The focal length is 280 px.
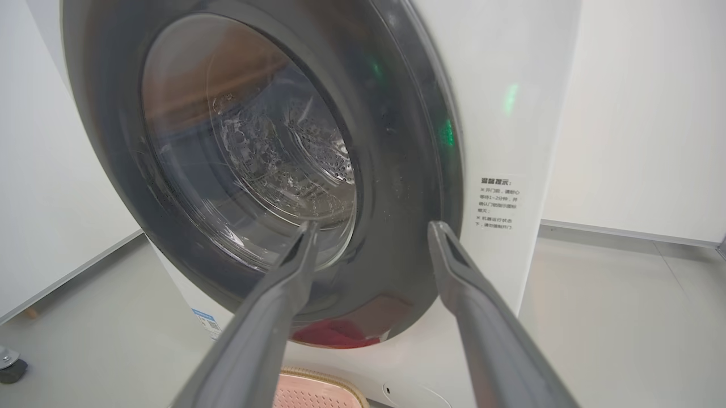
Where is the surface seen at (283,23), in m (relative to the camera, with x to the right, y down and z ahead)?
(-0.051, -0.131, 0.182)

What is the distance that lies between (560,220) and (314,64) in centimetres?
83.7

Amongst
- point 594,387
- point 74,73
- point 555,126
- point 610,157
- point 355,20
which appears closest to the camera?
point 355,20

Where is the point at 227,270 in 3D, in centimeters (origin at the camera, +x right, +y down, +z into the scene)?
(-19.0, 6.8, 39.4)

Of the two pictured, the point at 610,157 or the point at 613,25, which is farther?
the point at 610,157

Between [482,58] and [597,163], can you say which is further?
[597,163]

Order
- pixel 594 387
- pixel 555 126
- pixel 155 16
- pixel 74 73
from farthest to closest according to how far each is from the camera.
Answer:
pixel 594 387
pixel 74 73
pixel 155 16
pixel 555 126

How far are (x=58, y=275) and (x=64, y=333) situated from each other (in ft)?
0.73

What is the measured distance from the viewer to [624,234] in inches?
28.46

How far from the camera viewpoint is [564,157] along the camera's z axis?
68.3cm

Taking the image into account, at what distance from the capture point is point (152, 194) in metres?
0.37

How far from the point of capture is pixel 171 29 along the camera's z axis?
0.24 m

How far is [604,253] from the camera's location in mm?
777

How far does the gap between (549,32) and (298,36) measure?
0.15 m

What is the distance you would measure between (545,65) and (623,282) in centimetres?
79.0

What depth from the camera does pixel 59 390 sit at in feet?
1.90

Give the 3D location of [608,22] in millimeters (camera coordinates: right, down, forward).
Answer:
(486, -392, 519)

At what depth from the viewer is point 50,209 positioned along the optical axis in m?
0.78

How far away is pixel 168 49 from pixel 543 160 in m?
0.35

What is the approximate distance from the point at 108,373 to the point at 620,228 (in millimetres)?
1320

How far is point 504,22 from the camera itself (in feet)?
0.54

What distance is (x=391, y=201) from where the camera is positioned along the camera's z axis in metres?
0.21

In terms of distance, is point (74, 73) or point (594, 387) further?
point (594, 387)
